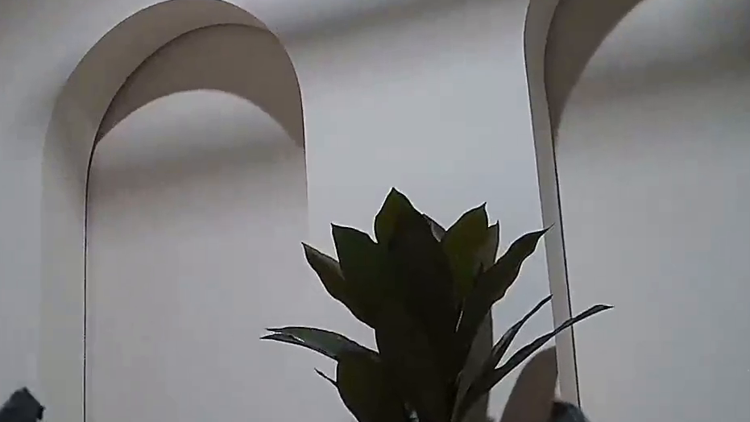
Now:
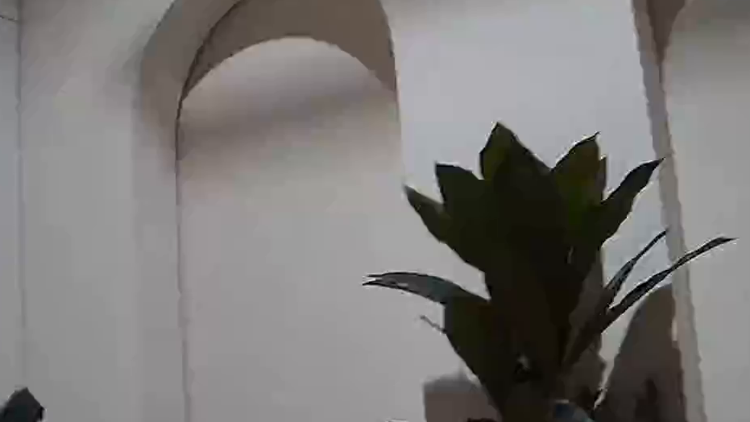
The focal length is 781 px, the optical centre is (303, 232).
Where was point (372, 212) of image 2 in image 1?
[273, 267]
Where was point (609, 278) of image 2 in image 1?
[497, 339]
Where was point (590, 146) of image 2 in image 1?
[480, 213]
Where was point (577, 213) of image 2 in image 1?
[466, 276]
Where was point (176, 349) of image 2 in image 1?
[77, 393]
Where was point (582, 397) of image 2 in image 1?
out of view
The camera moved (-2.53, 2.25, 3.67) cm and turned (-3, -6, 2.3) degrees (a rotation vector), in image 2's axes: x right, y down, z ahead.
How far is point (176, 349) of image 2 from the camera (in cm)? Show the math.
In image 1: (77, 393)
Lens distortion: small
Corrected for the turn = (77, 393) rotated by (3, 6, -2.3) degrees = (171, 354)
Disparity in x = 171 - 176 = -5 px, too small to triangulate
Estimated depth ≈ 211.9 cm
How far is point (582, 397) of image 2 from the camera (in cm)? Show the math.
In image 1: out of view, so can't triangulate
Estimated depth ≈ 137.3 cm
